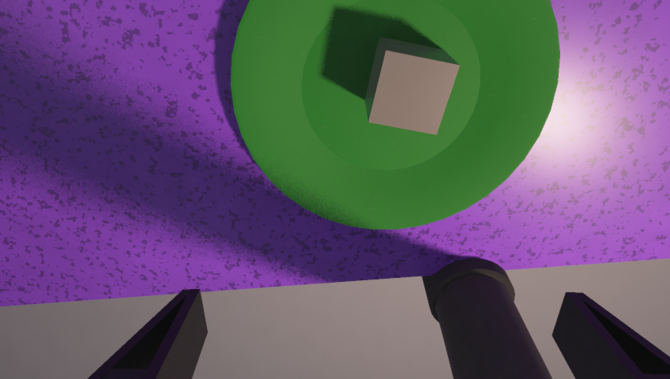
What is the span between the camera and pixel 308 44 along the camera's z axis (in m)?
0.33

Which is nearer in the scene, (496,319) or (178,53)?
(178,53)

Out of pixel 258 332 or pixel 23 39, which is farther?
pixel 258 332

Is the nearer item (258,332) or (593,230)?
(593,230)

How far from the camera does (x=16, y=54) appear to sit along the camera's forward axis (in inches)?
13.37

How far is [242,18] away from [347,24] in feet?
0.26

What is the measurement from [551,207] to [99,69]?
42.6 cm

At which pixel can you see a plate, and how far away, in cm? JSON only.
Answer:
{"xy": [378, 166], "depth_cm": 38.3}

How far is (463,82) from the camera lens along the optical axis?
0.34m

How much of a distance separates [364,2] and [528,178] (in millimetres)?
220

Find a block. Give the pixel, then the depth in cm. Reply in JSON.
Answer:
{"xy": [409, 85], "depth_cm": 29.3}

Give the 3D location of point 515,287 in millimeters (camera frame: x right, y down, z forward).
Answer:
(671, 362, 1554)

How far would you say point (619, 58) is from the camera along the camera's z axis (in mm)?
337

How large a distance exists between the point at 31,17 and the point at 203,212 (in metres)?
0.21

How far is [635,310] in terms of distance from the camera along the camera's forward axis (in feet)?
5.28

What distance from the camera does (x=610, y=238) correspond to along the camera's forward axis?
1.395 ft

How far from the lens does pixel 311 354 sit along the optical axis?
5.736 feet

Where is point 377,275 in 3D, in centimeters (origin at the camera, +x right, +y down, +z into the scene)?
(4.6, 9.4, 45.3)

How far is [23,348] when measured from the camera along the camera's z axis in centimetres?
174.7
